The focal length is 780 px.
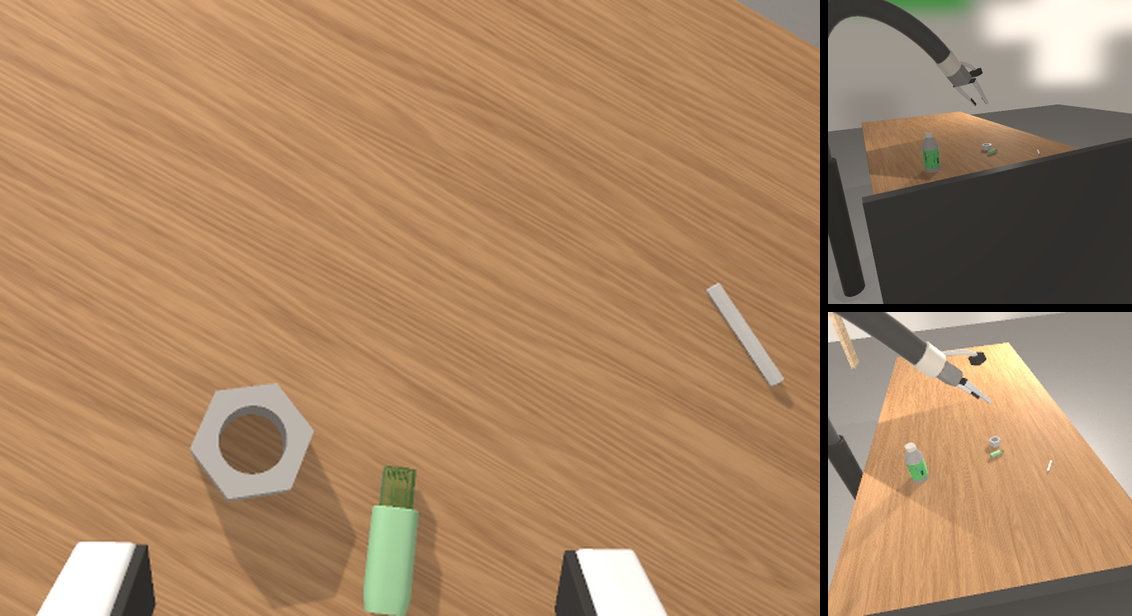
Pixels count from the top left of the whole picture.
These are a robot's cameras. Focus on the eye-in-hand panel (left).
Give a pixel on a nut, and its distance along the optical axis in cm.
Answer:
(261,406), 28.1 cm

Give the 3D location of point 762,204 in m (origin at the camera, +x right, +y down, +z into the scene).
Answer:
(0.167, -0.049, 0.383)

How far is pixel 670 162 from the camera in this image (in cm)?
37.8

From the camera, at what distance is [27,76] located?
1.042 feet

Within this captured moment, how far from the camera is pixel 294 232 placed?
325mm

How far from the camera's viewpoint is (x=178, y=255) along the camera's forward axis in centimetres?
31.1

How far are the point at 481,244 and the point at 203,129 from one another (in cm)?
12.9

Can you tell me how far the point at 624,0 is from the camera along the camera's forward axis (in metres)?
0.40

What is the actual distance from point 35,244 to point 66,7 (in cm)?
10.9

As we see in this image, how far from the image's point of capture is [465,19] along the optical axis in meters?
0.38

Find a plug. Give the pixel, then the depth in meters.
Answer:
(391,545), 0.284 meters

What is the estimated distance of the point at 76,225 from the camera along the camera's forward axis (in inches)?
12.00

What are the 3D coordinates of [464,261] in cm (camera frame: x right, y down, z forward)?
(2.3, -2.0, 33.9)

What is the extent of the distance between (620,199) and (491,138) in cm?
6.6

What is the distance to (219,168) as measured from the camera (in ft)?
1.07
